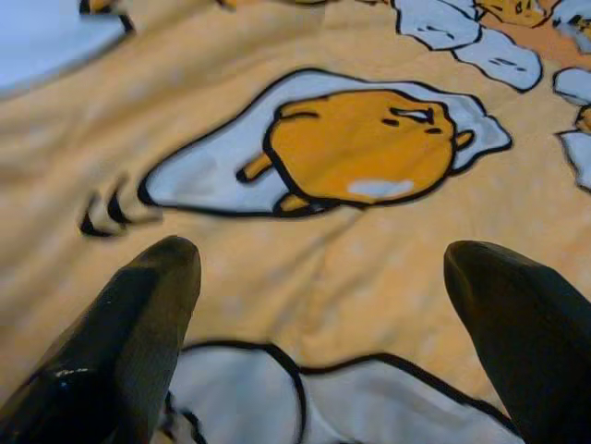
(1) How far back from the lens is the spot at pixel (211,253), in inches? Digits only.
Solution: 7.4
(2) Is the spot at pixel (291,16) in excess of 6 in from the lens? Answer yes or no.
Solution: Yes
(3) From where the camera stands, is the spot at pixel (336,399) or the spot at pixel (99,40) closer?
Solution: spot at pixel (336,399)
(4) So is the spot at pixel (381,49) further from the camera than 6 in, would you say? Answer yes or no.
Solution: Yes
